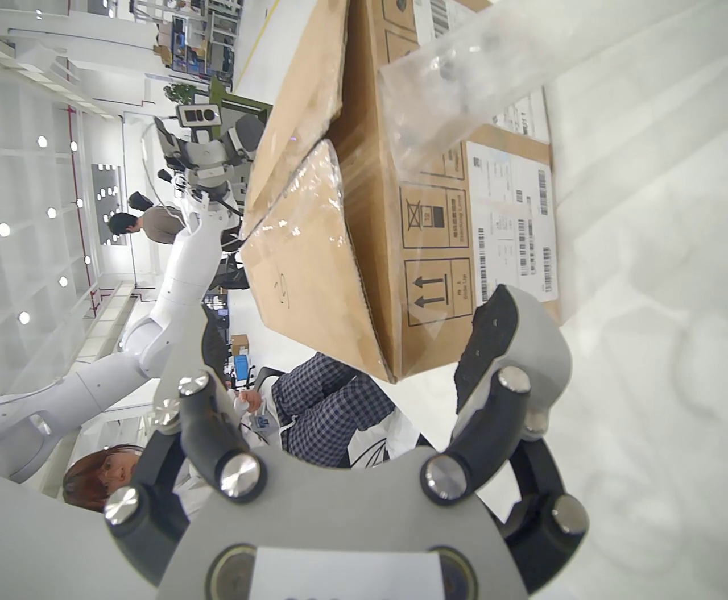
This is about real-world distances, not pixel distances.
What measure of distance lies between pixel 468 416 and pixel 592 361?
0.183 m

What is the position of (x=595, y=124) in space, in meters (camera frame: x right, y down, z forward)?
(0.167, -0.115, 0.172)

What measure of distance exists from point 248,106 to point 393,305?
1853mm

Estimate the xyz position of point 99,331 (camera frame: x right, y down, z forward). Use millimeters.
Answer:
(-4831, 794, 4909)

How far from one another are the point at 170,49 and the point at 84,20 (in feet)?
5.007

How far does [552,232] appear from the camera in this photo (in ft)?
0.651

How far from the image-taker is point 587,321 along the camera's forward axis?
189 millimetres

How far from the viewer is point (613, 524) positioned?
174mm

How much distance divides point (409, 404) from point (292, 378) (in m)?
0.684

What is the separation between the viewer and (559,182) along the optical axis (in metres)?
0.197

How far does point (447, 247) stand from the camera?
0.474ft

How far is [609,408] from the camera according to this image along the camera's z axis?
179 mm

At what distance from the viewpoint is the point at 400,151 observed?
4.95 inches

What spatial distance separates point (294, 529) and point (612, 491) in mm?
259

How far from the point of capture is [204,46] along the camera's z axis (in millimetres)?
4374

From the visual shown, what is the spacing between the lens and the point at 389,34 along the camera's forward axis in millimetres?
122

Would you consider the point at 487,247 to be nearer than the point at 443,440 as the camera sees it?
Yes

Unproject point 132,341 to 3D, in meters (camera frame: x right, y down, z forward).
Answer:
(-0.448, 0.105, 0.532)

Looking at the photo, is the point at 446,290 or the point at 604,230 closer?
the point at 446,290

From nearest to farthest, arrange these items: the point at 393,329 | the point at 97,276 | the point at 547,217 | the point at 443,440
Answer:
the point at 393,329
the point at 547,217
the point at 443,440
the point at 97,276

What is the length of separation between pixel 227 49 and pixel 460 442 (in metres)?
6.513

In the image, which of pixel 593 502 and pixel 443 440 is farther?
pixel 443 440

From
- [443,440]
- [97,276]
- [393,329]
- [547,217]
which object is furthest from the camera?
[97,276]
